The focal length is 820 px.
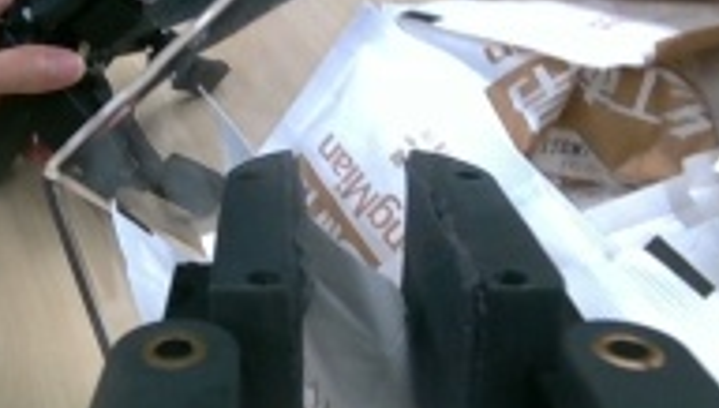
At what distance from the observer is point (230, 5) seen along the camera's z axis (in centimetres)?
14.4

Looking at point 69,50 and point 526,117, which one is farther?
point 69,50

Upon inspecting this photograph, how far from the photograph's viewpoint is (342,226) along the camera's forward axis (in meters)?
0.14

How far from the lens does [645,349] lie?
0.237 feet

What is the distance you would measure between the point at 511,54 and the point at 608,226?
0.03 m

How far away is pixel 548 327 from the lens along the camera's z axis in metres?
0.08

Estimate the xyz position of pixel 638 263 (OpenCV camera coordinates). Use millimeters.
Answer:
(37, 8, 115)

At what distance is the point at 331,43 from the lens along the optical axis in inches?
6.44

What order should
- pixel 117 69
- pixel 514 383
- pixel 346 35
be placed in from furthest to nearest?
pixel 117 69 → pixel 346 35 → pixel 514 383

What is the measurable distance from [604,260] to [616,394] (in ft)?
0.18

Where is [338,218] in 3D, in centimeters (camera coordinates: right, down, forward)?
(-0.4, 0.3, 14.7)

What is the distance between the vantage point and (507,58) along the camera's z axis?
139mm

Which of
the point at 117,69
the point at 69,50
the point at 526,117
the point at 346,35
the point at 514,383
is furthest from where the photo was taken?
the point at 117,69

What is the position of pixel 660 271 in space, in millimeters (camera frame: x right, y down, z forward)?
(40, 9, 113)

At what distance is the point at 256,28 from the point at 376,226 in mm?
46

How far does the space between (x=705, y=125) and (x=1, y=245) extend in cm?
36.1

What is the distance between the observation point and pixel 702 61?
0.14 m

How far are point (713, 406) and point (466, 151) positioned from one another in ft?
0.26

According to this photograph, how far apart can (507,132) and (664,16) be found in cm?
3.2

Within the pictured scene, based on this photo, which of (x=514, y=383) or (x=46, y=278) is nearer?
(x=514, y=383)

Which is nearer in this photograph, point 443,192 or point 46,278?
point 443,192

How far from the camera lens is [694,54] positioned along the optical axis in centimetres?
14.0

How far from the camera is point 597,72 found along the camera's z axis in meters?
0.13
